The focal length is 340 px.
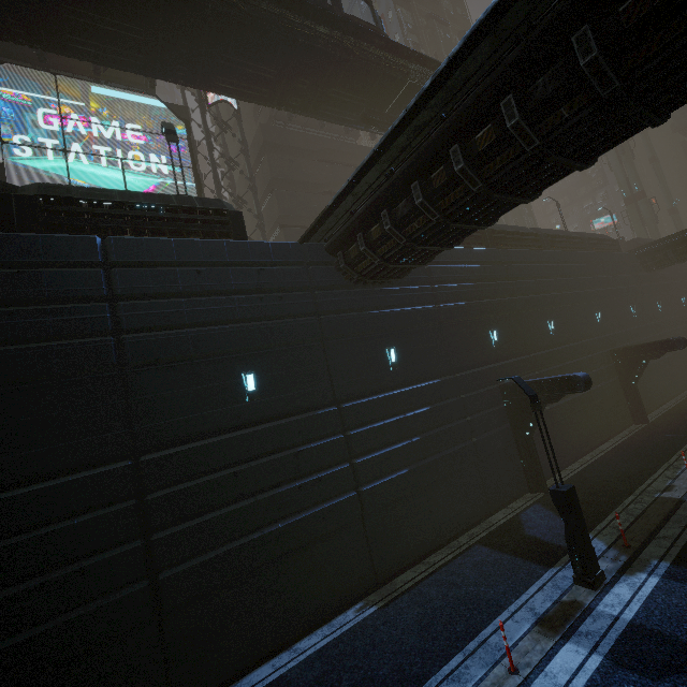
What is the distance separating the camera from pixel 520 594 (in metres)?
9.29

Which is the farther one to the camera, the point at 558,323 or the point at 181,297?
the point at 558,323

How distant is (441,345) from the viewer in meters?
15.1

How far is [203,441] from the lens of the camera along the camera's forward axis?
941 cm

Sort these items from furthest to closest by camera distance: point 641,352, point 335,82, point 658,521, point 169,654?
point 641,352 → point 335,82 → point 658,521 → point 169,654

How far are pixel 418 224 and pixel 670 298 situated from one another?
3529 cm

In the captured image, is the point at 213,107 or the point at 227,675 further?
the point at 213,107

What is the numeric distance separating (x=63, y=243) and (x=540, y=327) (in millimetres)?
21223

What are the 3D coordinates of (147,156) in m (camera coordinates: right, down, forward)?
(-11.86, -11.34, 20.80)

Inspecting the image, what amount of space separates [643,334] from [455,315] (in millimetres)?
20293

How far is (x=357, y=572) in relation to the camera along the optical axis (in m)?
10.9

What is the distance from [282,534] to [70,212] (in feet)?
35.5

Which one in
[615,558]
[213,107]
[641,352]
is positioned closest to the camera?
[615,558]

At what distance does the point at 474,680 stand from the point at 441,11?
64.4m

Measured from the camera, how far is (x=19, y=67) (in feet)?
60.6

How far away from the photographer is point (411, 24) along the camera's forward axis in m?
38.1

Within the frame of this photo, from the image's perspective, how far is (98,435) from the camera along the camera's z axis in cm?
842

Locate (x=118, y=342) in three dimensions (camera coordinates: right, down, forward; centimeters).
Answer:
(-606, -1, 925)

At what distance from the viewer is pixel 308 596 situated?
32.8 feet

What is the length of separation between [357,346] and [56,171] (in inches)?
750

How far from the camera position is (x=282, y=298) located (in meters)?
11.5

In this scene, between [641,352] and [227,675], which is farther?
[641,352]

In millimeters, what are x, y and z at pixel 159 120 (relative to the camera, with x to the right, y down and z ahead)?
(-11615, -14053, 21672)
